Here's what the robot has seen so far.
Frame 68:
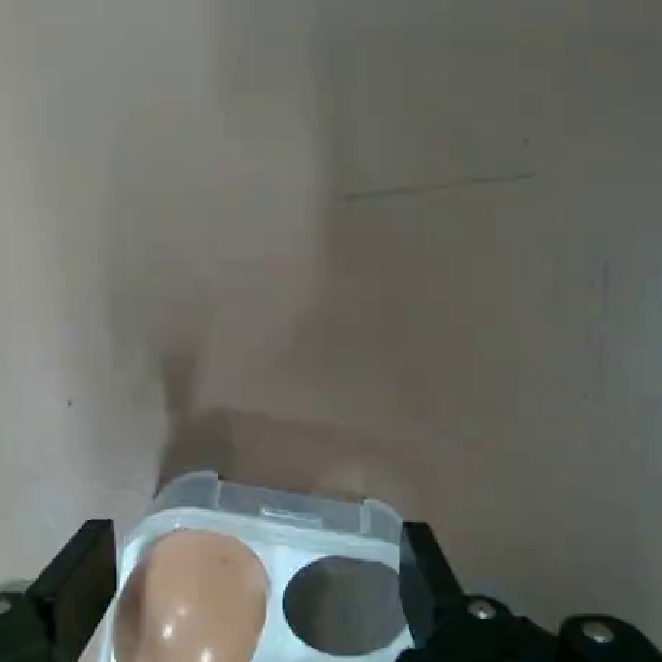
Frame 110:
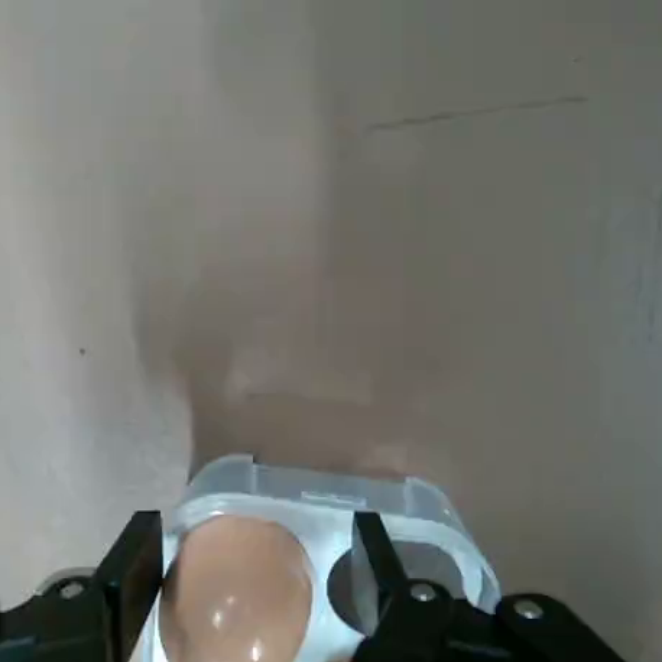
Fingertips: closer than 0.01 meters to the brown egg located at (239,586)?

Nope

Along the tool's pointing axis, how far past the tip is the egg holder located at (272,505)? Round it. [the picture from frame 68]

0.03 meters

